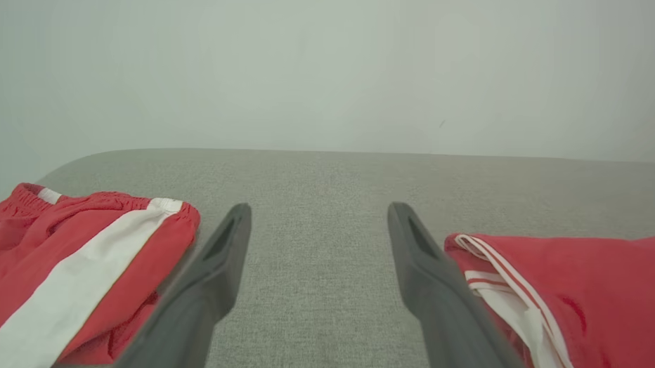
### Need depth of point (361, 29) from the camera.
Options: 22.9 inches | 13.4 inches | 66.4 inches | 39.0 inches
22.9 inches

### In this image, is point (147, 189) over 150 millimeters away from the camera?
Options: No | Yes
Yes

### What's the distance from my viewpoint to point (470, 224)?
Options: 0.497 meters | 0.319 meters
0.319 meters

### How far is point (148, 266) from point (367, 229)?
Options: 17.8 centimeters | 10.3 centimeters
17.8 centimeters

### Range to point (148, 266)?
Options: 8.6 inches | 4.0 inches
8.6 inches

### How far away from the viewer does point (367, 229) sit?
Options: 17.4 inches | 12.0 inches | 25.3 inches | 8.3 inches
12.0 inches

